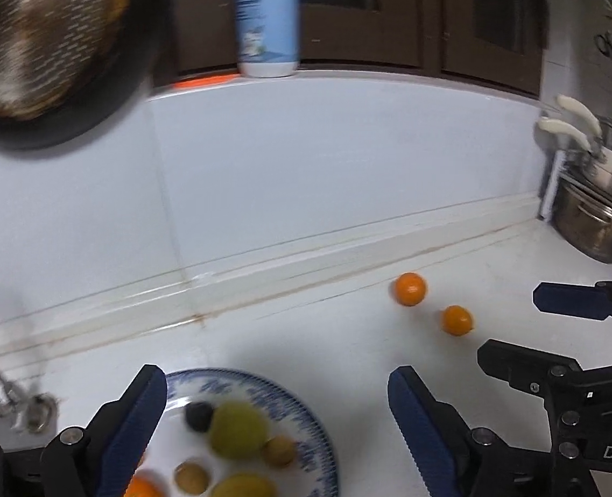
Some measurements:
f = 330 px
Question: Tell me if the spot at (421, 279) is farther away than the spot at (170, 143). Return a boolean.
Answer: True

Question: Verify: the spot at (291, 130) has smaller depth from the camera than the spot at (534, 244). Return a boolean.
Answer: True

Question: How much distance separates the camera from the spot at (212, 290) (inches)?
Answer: 14.1

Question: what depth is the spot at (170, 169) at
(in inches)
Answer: 11.3

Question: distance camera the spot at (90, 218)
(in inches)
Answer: 10.6

